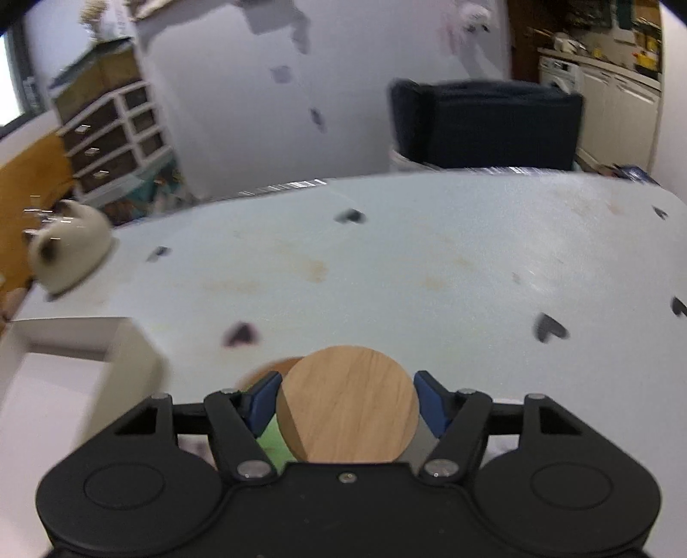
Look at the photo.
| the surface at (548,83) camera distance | 1820 mm |
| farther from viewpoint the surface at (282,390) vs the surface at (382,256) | the surface at (382,256) |
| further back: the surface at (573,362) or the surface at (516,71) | the surface at (516,71) |
